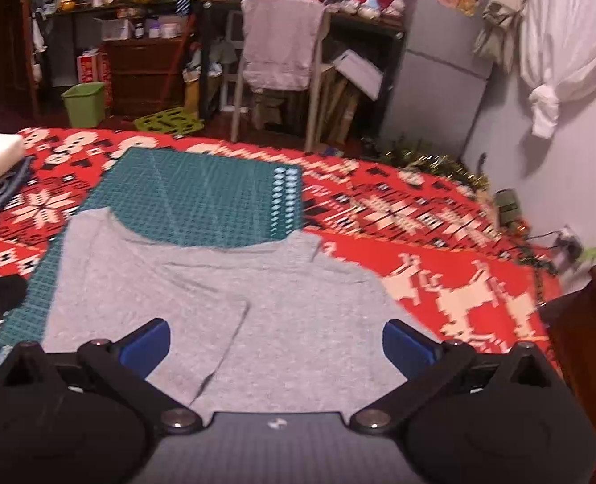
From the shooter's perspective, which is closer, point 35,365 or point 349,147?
point 35,365

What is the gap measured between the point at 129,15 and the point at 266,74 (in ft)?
3.19

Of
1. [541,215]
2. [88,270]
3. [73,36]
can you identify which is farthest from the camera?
[73,36]

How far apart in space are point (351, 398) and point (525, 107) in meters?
1.55

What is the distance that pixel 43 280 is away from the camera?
26.7 centimetres

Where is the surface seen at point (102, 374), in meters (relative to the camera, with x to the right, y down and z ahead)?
(-0.045, 0.031, 0.063)

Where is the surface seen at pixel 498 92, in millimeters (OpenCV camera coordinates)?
(1042, -754, 1344)

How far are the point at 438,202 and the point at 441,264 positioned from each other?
0.514 feet

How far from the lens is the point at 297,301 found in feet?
1.00

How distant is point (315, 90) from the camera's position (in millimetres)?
1174

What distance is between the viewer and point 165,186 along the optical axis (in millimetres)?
420

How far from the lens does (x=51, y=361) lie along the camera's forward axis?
2.45 inches

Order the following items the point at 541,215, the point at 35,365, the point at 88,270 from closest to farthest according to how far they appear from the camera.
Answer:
1. the point at 35,365
2. the point at 88,270
3. the point at 541,215

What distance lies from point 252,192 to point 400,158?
4.029 ft

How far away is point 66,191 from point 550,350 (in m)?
0.68

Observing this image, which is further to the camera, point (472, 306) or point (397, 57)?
point (397, 57)

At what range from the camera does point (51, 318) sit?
0.758ft

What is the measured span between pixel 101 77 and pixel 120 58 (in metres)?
0.24

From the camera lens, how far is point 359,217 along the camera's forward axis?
44.1cm

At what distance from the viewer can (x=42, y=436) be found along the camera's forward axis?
0.04 metres

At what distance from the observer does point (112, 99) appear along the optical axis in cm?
157.6

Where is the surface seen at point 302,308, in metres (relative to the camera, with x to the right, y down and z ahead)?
(0.005, 0.061, 0.301)

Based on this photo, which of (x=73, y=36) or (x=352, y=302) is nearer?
(x=352, y=302)
